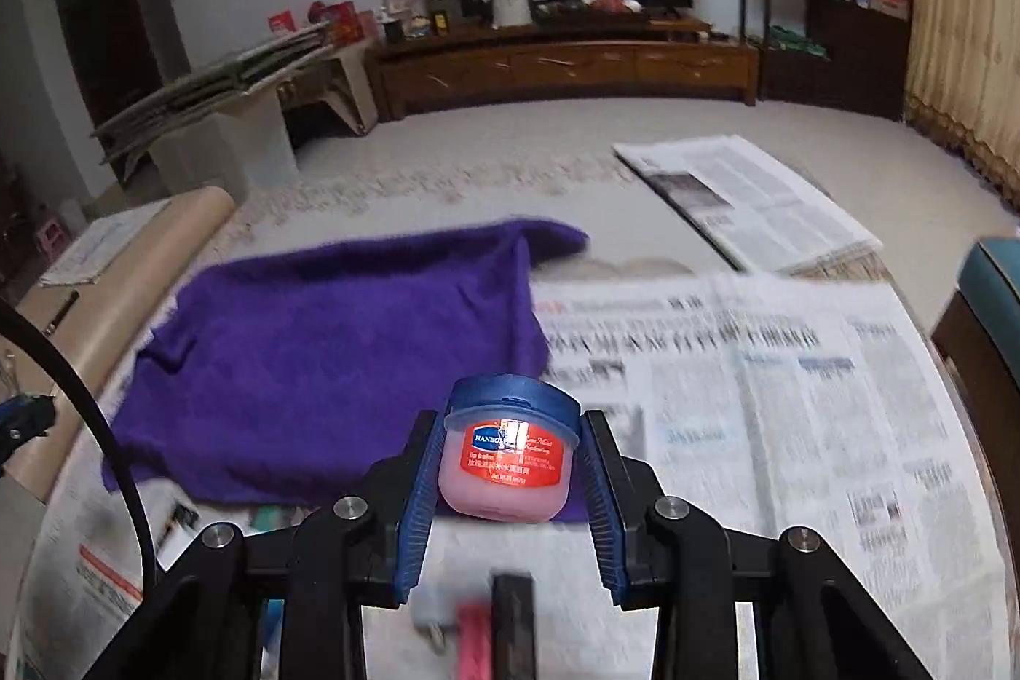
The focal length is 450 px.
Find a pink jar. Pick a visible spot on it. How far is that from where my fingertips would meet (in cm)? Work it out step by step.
Where the fingertips would meet: pixel (514, 434), depth ≈ 12.9 cm
Pink jar: pixel (512, 429), depth ≈ 10.9 cm
Forward = object depth − fingertip depth = 10.9 − 12.9 = -2.0 cm
Right of the fingertips ≈ -0.1 cm
Down from the fingertips ≈ -0.7 cm
Straight-line distance = √(forward² + right² + down²) = √((-2.0)² + (-0.1)² + (-0.7)²) = 2.1 cm
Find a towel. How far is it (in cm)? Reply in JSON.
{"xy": [290, 370], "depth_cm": 31.2}
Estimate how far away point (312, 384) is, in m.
0.300
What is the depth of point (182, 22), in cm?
189.0
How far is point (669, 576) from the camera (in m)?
0.061
